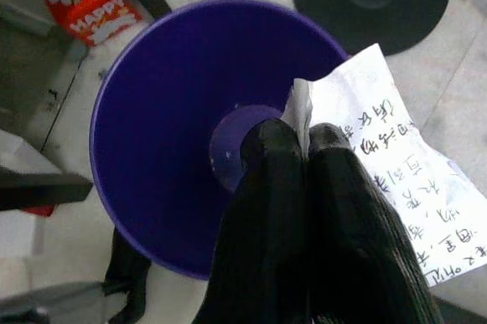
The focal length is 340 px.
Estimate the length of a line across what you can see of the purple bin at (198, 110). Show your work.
Real size: about 24.6 cm
Opposite edges: (121, 233), (267, 2)
Size in the image = sqrt((267 - 121)^2 + (233 - 2)^2) = 273 px
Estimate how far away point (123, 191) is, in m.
0.326
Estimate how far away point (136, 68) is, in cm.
33.4
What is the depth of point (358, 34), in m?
0.594
